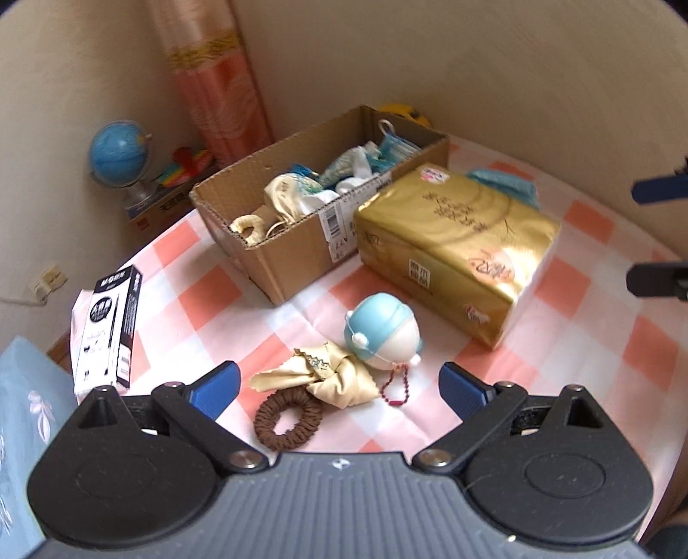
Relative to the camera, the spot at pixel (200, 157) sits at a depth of 92.4 centimetres.
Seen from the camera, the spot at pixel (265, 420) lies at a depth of 19.3 centimetres.
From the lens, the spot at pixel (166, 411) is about 7.4 centimetres away.
